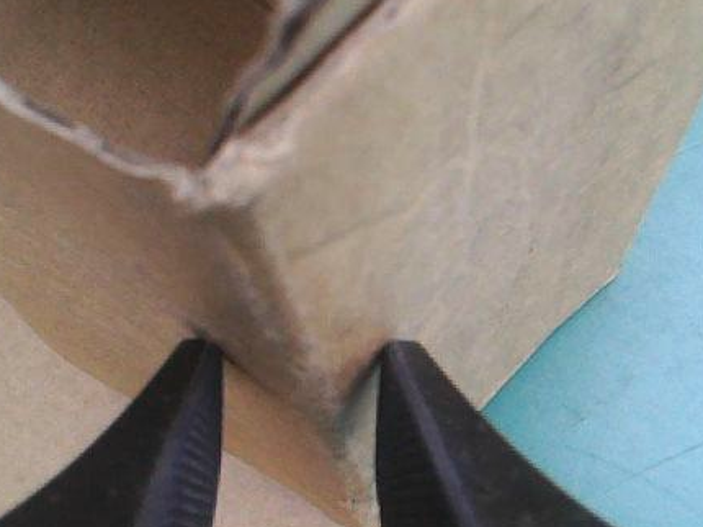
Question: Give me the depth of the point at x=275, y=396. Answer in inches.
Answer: 5.2 in

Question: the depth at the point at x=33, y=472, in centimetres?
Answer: 27.0 cm

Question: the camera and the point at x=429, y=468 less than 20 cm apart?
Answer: yes

